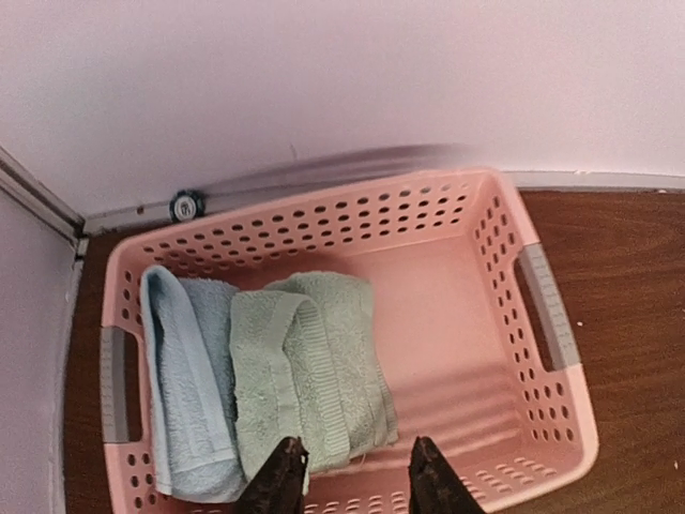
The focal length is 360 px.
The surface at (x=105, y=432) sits 18 cm from the camera.
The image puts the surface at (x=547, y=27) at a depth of 19 cm.
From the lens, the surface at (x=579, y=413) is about 16 cm away.
